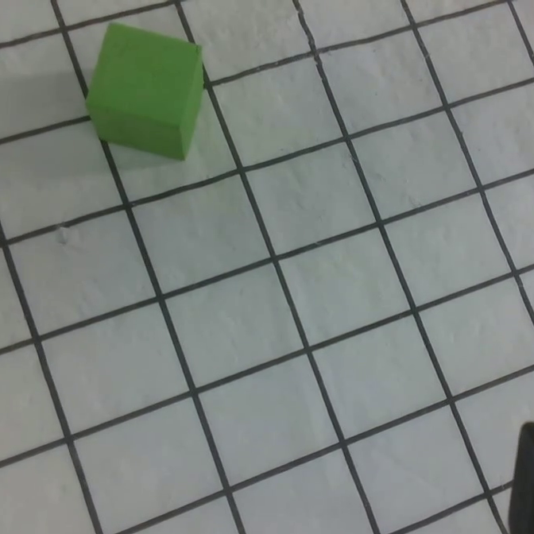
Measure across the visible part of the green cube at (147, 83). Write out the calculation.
Physical size ~ 4.6 cm
Edge pixels: (131, 148), (160, 34)
Size in the image = sqrt((160 - 131)**2 + (148 - 34)**2) = 118 px
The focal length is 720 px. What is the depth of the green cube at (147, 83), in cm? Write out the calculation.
Depth = focal length * physical size / size in the image = 720 * 4.6 / 118 = 28.1 cm
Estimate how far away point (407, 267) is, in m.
0.307
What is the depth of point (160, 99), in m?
0.265
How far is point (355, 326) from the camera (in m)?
0.299
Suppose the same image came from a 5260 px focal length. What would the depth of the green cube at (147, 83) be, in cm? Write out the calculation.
Depth = focal length * physical size / size in the image = 5260 * 4.6 / 118 = 205.1 cm
